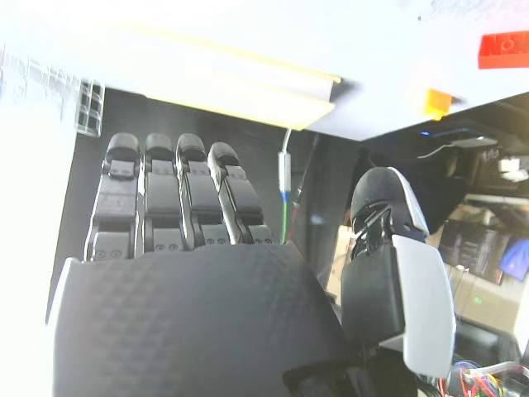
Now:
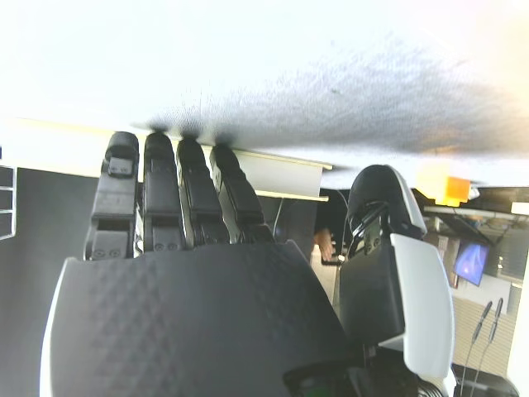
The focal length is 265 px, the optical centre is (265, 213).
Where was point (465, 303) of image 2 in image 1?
[509, 303]
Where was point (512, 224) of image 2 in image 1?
out of view
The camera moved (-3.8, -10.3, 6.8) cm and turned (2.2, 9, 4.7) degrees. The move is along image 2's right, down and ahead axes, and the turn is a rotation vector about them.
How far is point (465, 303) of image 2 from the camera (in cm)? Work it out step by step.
Match in image 1: (509, 303)
Lens distortion: too large to triangulate
Depth ≈ 175.4 cm
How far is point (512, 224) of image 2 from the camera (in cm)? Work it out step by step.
Match in image 1: out of view, so can't triangulate
Depth ≈ 154.1 cm
